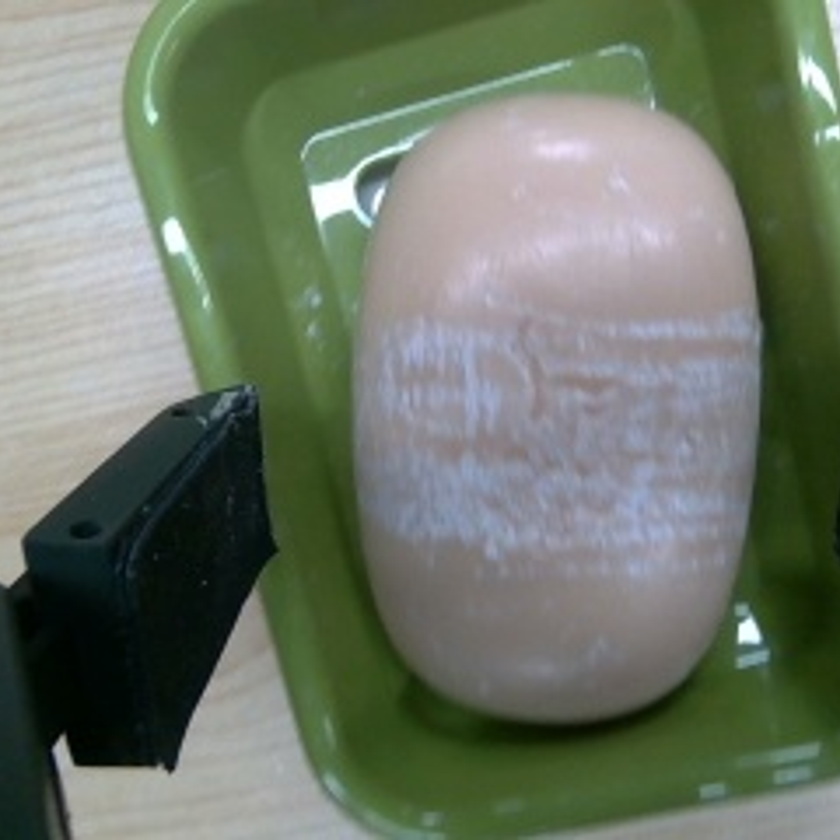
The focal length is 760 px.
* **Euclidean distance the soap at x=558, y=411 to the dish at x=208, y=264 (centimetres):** 5.9
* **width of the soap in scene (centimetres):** 4.8
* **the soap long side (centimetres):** 8.4
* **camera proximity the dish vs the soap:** soap
